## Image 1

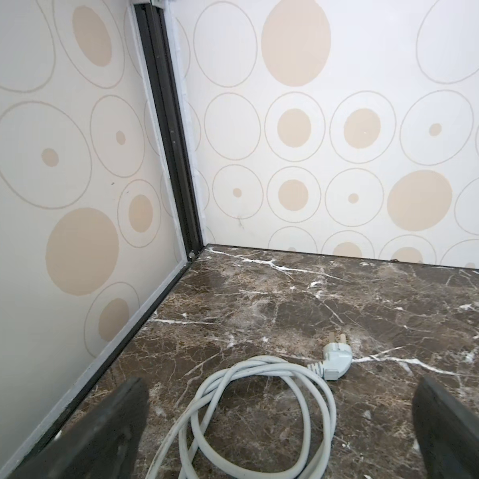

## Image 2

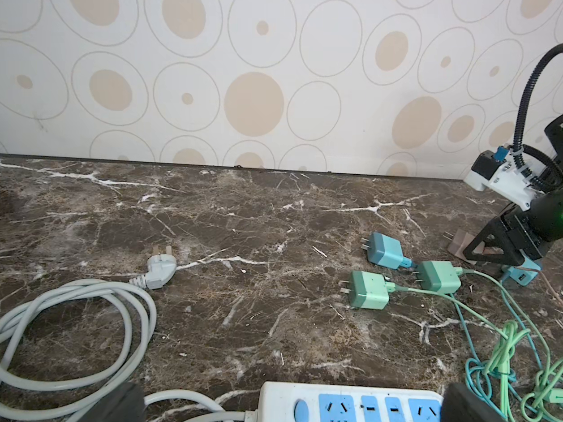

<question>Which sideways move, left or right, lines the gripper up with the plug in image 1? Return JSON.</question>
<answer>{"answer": "right"}</answer>
